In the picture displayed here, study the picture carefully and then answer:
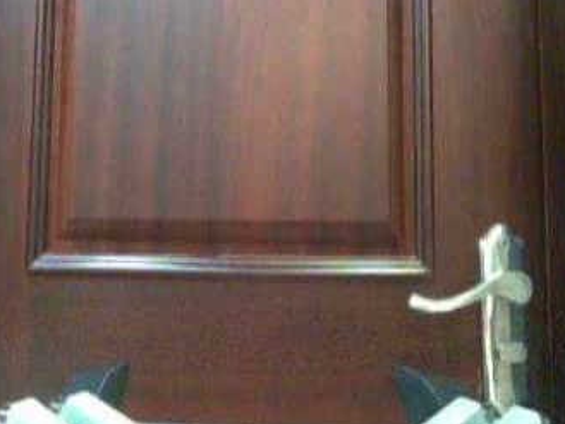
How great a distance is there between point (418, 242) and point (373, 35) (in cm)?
17.5

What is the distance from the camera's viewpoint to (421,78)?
611 millimetres

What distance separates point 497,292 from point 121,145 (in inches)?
15.99

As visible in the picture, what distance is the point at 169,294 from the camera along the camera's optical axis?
1.978ft

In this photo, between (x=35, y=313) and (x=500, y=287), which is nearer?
(x=500, y=287)

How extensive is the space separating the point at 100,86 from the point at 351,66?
0.921 feet

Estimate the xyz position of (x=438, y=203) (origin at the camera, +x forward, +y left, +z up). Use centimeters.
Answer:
(60.4, -16.4, 0.8)

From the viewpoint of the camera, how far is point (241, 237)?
606 mm

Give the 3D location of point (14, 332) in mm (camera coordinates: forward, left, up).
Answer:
(601, 298, -100)

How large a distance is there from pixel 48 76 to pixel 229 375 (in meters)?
0.324

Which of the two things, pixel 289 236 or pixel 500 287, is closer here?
pixel 500 287

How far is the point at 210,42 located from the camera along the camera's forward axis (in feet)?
2.028

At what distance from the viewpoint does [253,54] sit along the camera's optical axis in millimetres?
617

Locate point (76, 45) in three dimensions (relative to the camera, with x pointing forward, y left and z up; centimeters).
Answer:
(62.0, 23.6, 14.4)

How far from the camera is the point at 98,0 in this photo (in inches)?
24.50

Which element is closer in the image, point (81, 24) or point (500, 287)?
point (500, 287)

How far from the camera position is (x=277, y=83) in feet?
2.016

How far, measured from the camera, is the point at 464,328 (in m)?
0.597

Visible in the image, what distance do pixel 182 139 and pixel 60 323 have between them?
20.4 cm

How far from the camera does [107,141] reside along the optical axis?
614 millimetres

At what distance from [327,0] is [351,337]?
0.902 ft
